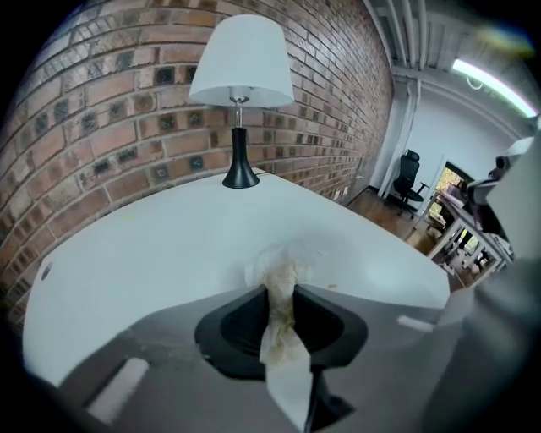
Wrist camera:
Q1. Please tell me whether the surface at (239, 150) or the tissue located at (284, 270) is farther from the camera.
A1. surface at (239, 150)

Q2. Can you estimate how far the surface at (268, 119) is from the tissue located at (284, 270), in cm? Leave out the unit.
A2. 46.1

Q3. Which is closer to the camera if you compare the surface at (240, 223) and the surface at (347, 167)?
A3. surface at (240, 223)

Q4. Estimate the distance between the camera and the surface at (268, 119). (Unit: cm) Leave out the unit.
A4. 36.3

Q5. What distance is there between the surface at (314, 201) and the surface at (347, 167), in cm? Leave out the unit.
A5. 107.4

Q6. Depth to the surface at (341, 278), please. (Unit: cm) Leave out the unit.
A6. 13.3

